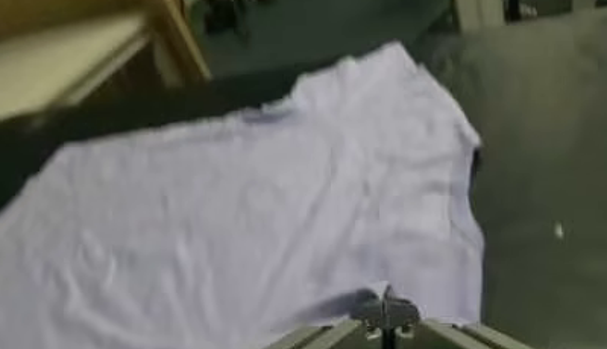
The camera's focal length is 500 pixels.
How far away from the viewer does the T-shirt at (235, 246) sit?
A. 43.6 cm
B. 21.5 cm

A.

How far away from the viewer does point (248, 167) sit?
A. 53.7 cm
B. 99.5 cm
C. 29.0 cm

A.

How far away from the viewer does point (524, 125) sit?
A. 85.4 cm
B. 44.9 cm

B.

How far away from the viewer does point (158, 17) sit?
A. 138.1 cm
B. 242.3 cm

A.

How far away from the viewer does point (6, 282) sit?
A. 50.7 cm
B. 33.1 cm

A.

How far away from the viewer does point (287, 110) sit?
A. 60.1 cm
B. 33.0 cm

A.

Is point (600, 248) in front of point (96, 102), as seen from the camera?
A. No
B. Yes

B.

